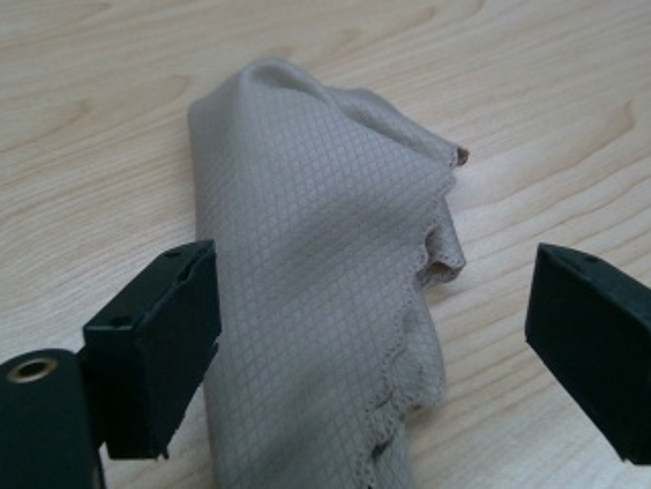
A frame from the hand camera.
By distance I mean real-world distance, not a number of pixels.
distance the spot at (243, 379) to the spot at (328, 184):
6.0 centimetres
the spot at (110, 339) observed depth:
6.5 centimetres
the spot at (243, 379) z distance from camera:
11.7 centimetres
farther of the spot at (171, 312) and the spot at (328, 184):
the spot at (328, 184)
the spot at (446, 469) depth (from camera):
12.7 centimetres
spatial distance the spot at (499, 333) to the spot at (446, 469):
4.7 centimetres
